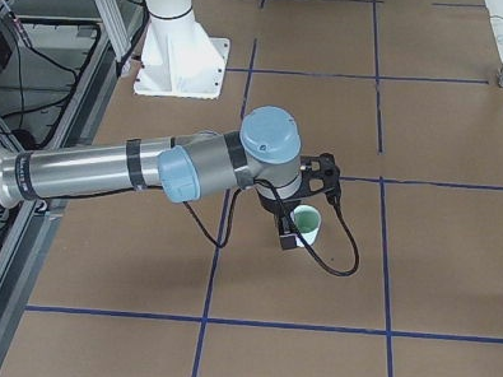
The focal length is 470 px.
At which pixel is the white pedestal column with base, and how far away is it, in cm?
(181, 59), 138.3 cm
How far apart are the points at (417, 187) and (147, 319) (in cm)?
73.1
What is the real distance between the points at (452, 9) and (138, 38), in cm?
108.2
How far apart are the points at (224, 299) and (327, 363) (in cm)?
26.3
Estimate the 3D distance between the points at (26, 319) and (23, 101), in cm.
167.8
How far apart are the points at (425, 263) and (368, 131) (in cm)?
42.4
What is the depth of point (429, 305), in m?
1.04
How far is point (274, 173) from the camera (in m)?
0.65
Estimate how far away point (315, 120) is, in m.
1.36
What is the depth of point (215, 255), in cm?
111.4
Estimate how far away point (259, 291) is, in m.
1.06
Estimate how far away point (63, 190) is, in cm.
72.8
